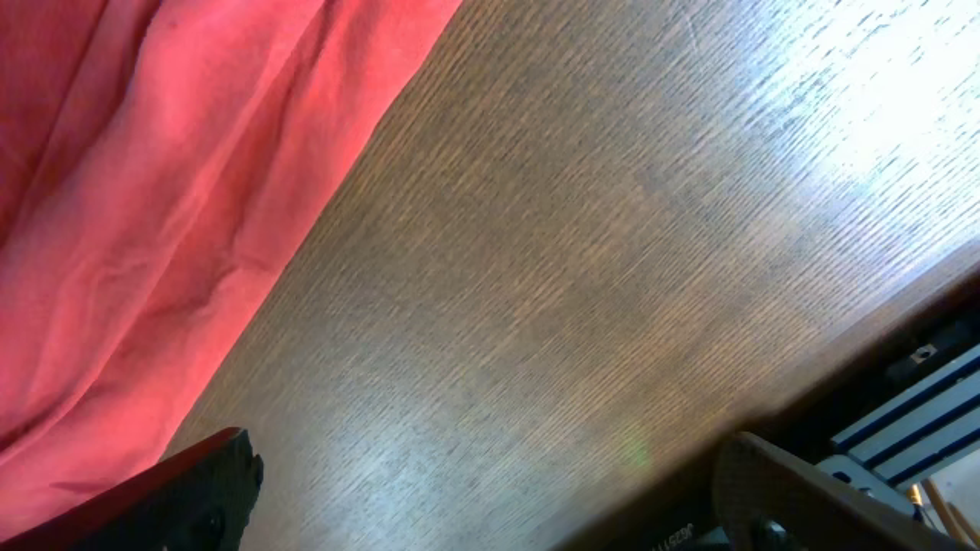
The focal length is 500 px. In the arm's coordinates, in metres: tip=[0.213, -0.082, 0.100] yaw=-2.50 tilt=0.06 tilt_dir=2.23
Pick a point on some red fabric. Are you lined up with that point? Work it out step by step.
Red fabric: pixel (192, 107)
Where the gripper would land: (487, 229)
Gap right in the picture ≈ -0.092 m
Gap up in the picture ≈ 0.049 m
Picture right, in the arm's axes = (cos(yaw), sin(yaw)) = (cos(-2.50), sin(-2.50)) = (-0.801, -0.598)
Picture up, in the arm's axes = (-sin(yaw), cos(yaw)) = (0.598, -0.801)
Move = gap right · picture right + gap up · picture up = -0.092 · (-0.801, -0.598) + 0.049 · (0.598, -0.801) = (0.103, 0.016) m
New position = tip + move = (0.213, -0.082) + (0.103, 0.016) = (0.316, -0.066) m
Length of the move = √(0.103² + 0.016²) = 0.104 m
Lined up (within 0.02 m)? 0.104 ≥ 0.02, so no
